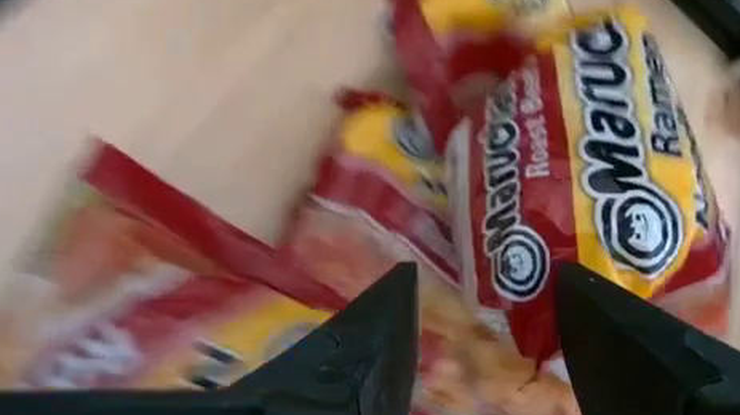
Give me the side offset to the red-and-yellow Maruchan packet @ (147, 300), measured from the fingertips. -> 7.4 centimeters to the left
